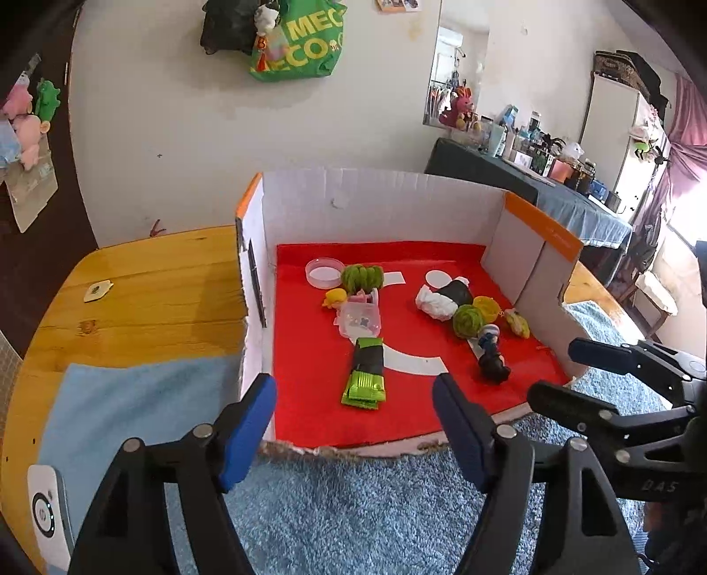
Question: For this image, determine the depth of the wooden table at (155, 283).
Answer: Looks like 26.5 cm.

Question: How far from the red floor at (309, 398) is the blue fluffy mat at (376, 509)?
Answer: They're about 8.8 cm apart.

Question: For the log: distance between the light blue cloth at (133, 398) and the spot at pixel (482, 181)?
Answer: That's roughly 114.7 cm.

Question: Taking depth into account, what's the distance between the wooden table at (155, 283) and the spot at pixel (161, 328)?
Answer: Estimated: 8.5 cm.

Question: What's the camera depth reading for the light blue cloth at (133, 398)?
Answer: I'd say 15.5 cm.

Question: Would the red floor at (309, 398) be farther from the viewpoint than the blue fluffy mat at (376, 509)? Write 1 for yes and 0 for no.
Answer: 1

